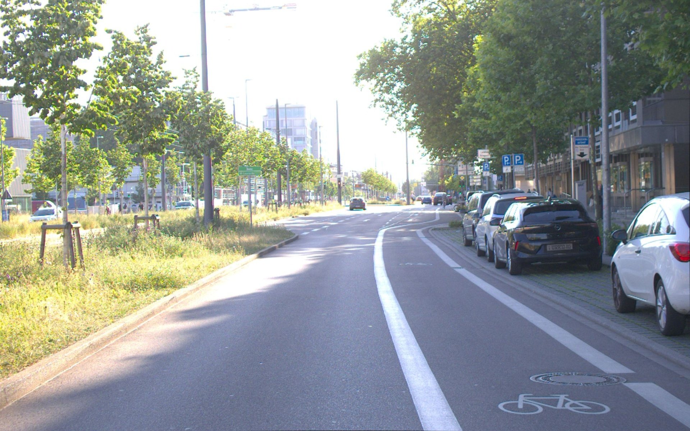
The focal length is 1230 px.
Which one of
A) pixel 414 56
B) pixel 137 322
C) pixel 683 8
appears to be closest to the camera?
pixel 137 322

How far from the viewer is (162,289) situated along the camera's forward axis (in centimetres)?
1973

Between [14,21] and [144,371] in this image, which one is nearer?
[144,371]

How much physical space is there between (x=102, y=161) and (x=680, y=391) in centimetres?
7208

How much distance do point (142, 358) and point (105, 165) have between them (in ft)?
225

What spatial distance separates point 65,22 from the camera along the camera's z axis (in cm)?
2095

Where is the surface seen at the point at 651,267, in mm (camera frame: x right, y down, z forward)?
(3442, 624, 13751)

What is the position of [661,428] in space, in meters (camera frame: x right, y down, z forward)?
(2.17, 1.47, 8.38)

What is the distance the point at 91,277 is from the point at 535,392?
13512mm

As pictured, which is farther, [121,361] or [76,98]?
[76,98]

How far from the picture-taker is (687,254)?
12.5 meters

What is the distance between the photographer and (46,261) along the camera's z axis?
24824 mm

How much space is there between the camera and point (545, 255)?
76.2 feet

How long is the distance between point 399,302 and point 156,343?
5875 mm

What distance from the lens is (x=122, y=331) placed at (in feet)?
44.4

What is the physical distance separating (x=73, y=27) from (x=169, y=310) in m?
6.70

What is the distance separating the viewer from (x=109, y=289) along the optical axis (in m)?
18.1

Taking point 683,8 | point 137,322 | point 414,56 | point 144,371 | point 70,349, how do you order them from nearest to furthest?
point 144,371 → point 70,349 → point 137,322 → point 683,8 → point 414,56

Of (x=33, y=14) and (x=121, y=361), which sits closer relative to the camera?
(x=121, y=361)

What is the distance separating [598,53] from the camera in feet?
98.3

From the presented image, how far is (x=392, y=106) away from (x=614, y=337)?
213 feet

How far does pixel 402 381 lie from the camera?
10.5m

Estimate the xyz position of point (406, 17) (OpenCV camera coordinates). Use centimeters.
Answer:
(395, -1193, 7634)
